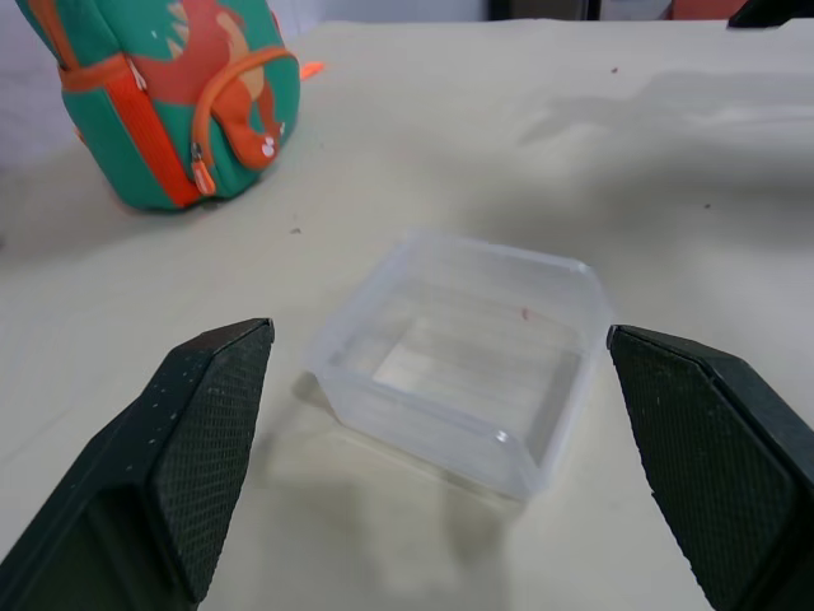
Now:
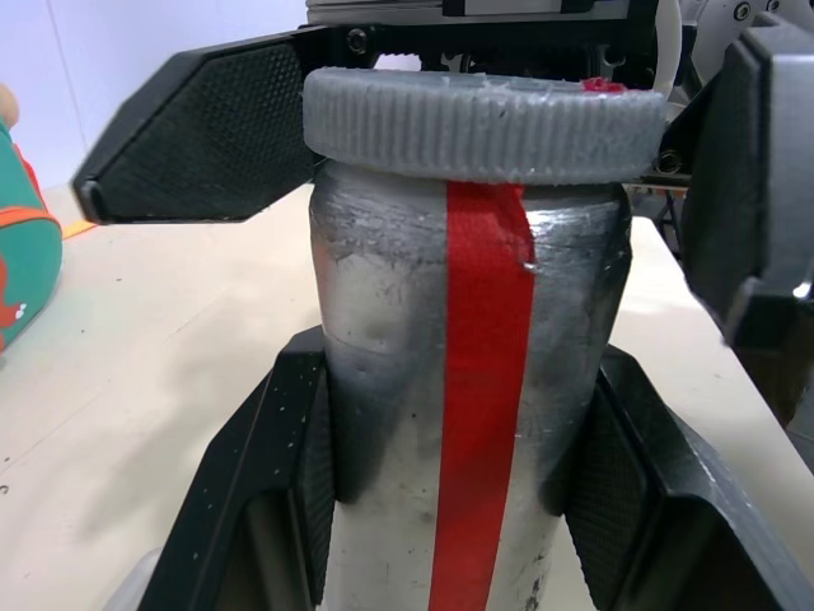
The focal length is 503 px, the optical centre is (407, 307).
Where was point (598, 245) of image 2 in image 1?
out of view
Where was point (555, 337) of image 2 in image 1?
out of view
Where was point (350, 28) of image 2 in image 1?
out of view
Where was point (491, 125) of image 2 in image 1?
out of view
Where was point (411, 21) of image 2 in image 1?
out of view
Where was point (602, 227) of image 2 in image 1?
out of view
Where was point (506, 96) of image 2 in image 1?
out of view
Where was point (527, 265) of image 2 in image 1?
out of view
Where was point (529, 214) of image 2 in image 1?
out of view
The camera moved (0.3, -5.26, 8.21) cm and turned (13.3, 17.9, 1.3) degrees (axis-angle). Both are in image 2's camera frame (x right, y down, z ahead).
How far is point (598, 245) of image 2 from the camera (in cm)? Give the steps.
In image 1: out of view, so can't triangulate
Estimated depth ≈ 6.0 cm
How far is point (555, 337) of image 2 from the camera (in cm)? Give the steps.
In image 1: out of view, so can't triangulate
Estimated depth ≈ 6.2 cm
